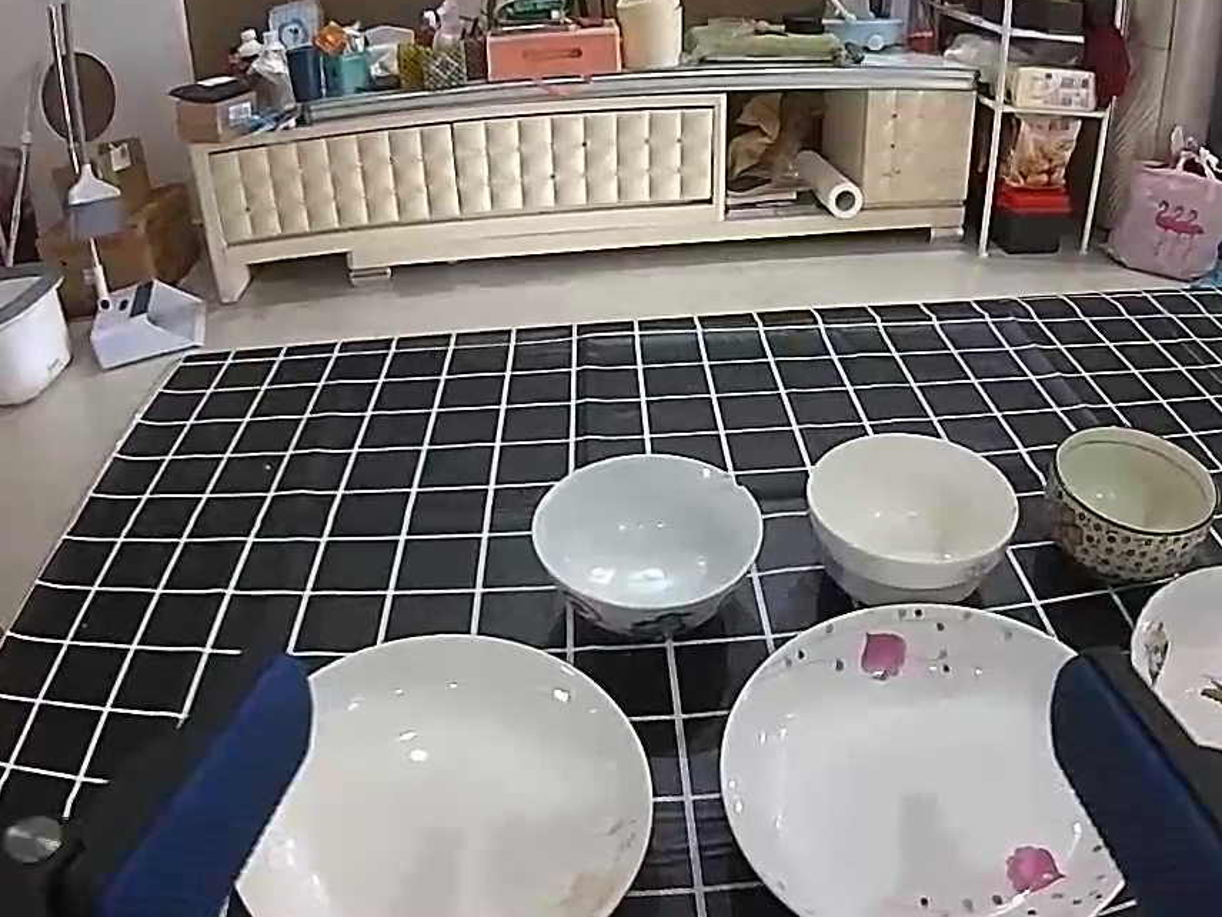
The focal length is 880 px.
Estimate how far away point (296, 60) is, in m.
1.57
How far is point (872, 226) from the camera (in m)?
1.95
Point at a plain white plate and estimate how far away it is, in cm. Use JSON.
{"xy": [450, 806], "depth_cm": 33.2}
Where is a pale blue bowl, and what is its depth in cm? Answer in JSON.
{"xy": [647, 544], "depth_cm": 45.6}
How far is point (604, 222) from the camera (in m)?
1.83
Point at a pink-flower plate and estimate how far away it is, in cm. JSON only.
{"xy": [914, 784], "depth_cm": 34.1}
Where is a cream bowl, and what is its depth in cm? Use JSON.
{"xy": [911, 516], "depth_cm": 47.7}
